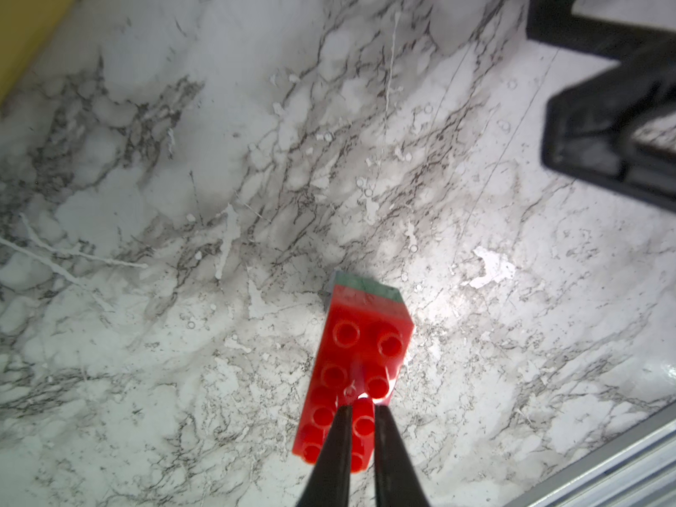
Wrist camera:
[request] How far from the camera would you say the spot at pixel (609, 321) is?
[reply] 19.6 centimeters
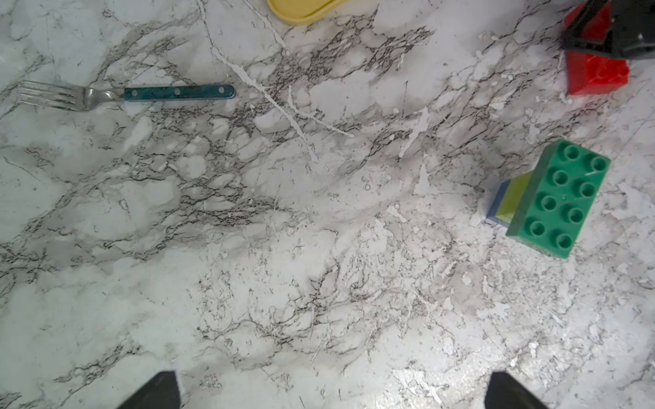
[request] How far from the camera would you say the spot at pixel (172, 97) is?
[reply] 30.7 centimeters
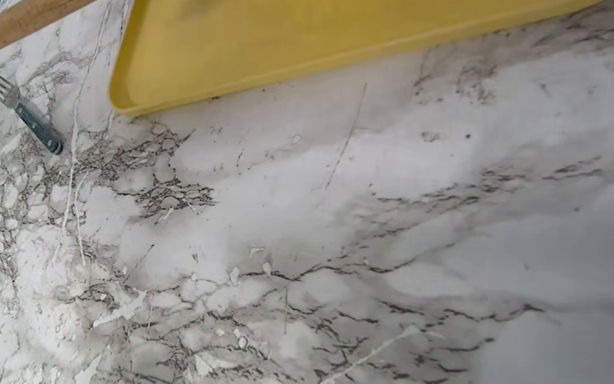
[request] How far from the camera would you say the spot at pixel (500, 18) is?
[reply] 20.2 centimeters
